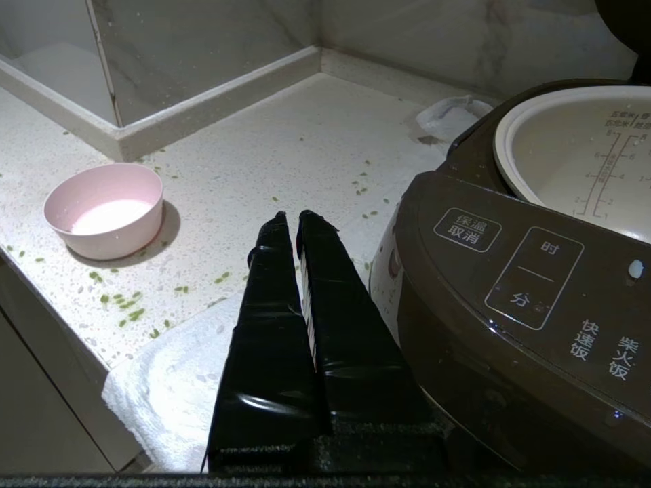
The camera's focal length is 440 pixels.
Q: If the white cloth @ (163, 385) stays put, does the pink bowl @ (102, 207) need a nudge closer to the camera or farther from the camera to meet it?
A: closer
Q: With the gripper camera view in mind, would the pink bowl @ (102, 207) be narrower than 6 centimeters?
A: no
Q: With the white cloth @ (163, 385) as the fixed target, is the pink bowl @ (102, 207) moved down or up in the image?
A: down
